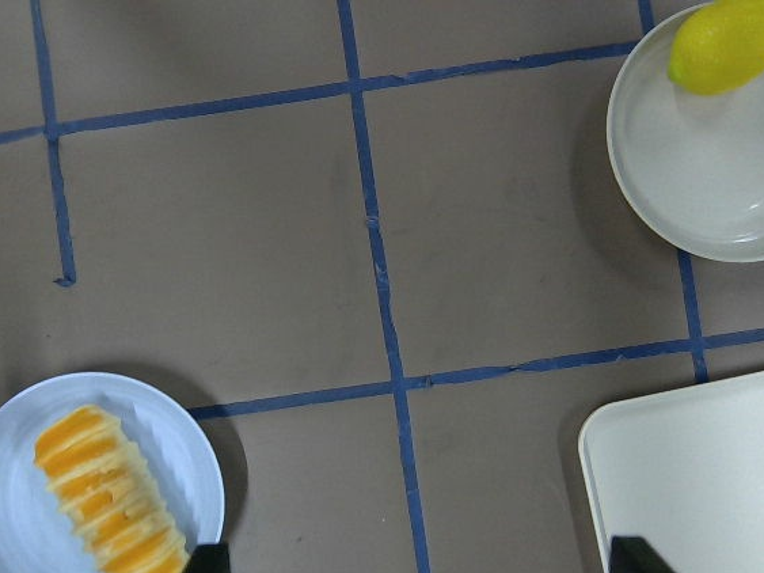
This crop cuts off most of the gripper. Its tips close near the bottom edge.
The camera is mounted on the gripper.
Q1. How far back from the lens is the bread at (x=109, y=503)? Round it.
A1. 18 inches

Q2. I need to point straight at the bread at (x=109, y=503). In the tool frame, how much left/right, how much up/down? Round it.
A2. left by 8 inches / down by 4 inches

